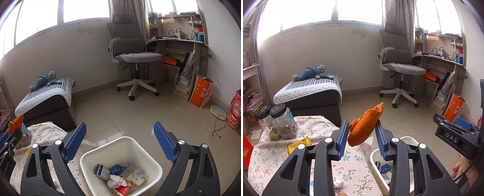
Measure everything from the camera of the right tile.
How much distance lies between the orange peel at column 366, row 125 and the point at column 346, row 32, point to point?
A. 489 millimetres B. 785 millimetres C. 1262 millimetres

C

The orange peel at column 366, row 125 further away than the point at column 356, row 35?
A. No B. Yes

A

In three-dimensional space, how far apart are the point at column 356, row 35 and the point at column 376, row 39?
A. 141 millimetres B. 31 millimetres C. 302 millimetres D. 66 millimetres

C

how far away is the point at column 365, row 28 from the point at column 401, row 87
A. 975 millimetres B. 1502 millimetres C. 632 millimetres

A

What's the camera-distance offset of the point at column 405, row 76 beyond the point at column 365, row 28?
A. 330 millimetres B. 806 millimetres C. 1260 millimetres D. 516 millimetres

A

